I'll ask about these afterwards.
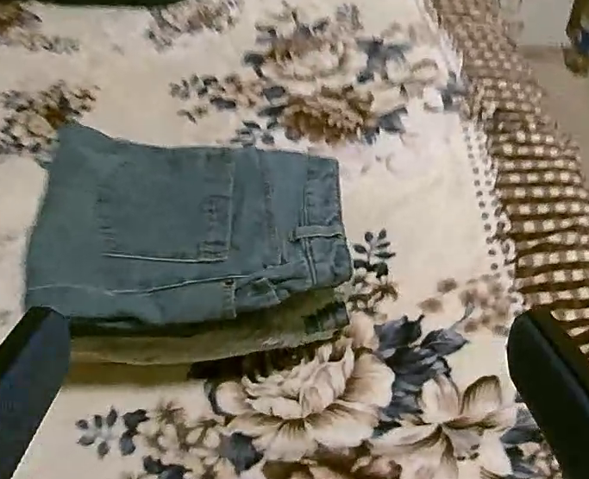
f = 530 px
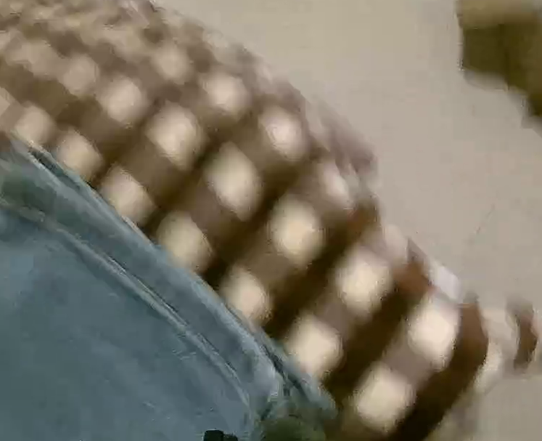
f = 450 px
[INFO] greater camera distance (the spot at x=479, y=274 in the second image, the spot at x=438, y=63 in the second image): The spot at x=438, y=63 in the second image
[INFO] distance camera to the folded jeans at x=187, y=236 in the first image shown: 0.509 m
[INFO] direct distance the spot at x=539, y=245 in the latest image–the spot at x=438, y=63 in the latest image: 0.334 m
